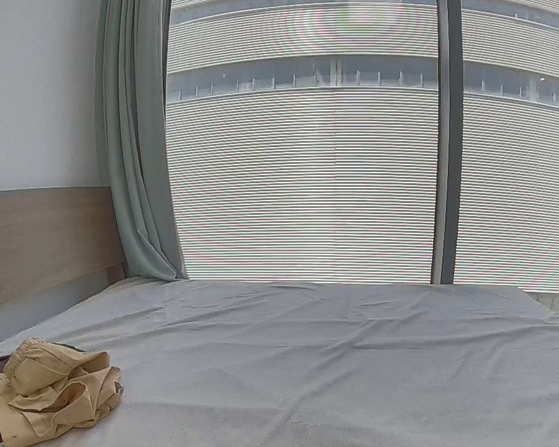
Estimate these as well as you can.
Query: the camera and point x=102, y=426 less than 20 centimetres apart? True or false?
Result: false
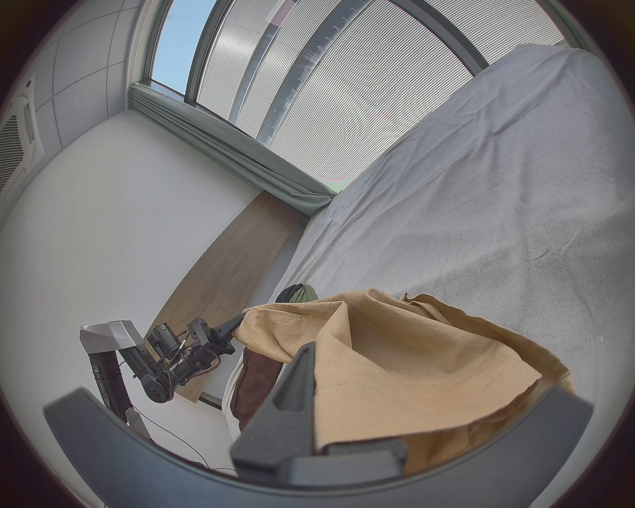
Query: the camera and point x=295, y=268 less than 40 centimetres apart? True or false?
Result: false
